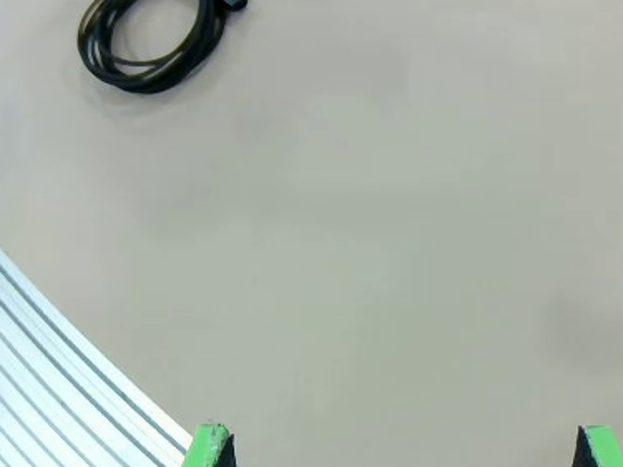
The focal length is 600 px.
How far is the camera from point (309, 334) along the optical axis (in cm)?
43.0

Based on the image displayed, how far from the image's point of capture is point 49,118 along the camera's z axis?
1.648 ft

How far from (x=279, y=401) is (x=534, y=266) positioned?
20.7 cm

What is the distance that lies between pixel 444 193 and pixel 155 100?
0.804 ft

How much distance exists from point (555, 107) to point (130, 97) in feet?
1.12

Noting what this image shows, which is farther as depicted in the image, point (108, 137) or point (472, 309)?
point (108, 137)

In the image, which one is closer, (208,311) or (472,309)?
(472,309)

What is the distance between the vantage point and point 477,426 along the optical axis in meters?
0.40

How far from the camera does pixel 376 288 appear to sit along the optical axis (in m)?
0.43

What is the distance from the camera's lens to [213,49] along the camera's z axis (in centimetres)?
47.7

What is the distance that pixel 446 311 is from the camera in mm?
414

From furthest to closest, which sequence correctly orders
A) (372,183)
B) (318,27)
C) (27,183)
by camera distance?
(27,183) → (318,27) → (372,183)

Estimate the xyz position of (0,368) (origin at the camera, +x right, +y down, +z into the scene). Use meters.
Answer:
(-0.372, 0.149, 0.640)

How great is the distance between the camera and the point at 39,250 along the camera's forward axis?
0.48 meters

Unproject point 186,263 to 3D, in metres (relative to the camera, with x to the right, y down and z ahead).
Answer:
(-0.095, 0.022, 0.455)

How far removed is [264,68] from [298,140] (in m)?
0.07

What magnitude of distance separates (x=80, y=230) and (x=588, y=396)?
0.42 m

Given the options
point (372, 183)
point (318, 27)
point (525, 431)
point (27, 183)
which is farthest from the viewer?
point (27, 183)

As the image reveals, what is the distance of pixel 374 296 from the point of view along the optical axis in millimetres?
425

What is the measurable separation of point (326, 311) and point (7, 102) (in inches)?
14.23

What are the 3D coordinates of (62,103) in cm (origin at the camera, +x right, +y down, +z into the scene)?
(-22.3, -11.7, 50.2)

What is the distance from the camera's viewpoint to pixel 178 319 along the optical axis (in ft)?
1.48

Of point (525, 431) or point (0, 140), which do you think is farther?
point (0, 140)
